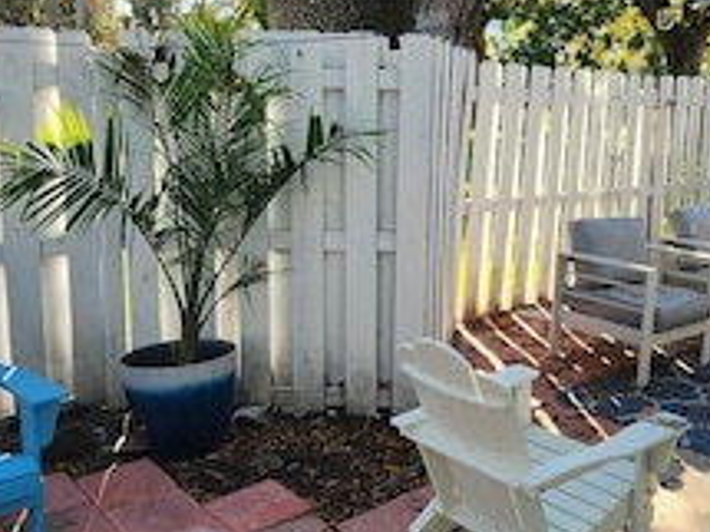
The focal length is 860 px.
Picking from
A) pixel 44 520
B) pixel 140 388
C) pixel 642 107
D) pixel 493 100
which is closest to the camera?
pixel 44 520

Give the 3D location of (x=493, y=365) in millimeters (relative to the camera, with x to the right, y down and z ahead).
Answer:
(823, 569, 4946)

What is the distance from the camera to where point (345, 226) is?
4089 millimetres

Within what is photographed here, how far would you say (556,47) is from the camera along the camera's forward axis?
15465mm

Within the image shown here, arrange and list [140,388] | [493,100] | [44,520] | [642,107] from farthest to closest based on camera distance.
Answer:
[642,107] → [493,100] → [140,388] → [44,520]

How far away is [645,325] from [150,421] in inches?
99.9

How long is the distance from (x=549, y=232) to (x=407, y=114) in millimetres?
2503

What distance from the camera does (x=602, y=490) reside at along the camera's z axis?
9.04 feet

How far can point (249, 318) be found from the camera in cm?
421

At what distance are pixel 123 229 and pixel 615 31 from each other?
517 inches

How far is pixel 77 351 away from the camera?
13.4ft

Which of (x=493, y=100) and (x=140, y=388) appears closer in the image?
(x=140, y=388)

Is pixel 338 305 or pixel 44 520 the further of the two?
pixel 338 305

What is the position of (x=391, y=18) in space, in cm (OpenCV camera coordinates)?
(26, -161, 557)

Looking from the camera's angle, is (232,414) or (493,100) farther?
(493,100)

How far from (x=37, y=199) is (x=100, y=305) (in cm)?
66

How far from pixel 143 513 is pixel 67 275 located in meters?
1.22

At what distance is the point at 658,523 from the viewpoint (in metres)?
3.05

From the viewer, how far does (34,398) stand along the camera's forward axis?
9.76ft

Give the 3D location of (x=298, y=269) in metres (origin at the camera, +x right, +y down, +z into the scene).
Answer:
(-0.24, 0.01, 4.14)

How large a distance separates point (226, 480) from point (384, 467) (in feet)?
2.07

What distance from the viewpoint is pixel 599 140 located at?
6.25m

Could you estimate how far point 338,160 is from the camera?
13.1ft
